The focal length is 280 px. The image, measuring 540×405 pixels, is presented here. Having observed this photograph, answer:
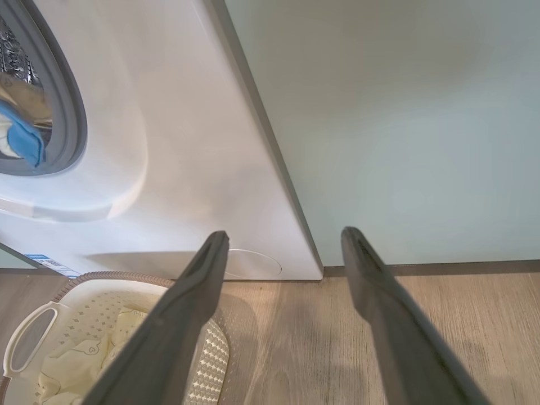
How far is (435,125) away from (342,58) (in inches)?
3.45

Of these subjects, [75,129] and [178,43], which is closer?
[178,43]

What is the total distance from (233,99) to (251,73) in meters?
0.026

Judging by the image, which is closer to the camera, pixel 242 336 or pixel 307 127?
pixel 307 127

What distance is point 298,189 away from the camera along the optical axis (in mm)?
273

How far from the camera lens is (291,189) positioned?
0.935 feet

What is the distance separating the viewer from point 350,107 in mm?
195

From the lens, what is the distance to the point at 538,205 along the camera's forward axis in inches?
9.46

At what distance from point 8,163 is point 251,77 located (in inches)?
14.04

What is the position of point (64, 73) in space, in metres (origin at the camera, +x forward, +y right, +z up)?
(0.233, -0.172, 0.108)

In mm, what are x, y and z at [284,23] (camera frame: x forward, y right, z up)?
(160, 8, 105)

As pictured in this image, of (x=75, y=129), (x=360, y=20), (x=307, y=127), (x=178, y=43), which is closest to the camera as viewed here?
(x=360, y=20)

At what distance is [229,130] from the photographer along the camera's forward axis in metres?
0.228

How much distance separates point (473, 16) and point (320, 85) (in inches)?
3.65

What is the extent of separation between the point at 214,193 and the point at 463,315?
0.384m

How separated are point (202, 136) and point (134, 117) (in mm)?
62

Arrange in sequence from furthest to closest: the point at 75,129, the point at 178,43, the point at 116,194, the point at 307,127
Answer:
the point at 116,194, the point at 75,129, the point at 307,127, the point at 178,43

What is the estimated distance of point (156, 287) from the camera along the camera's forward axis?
0.413 metres

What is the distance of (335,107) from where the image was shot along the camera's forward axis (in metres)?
0.197

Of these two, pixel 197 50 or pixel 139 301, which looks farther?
pixel 139 301

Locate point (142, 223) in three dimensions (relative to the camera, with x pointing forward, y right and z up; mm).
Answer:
(375, -169, -28)

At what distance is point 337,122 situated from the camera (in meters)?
0.206

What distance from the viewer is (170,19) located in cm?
16.9
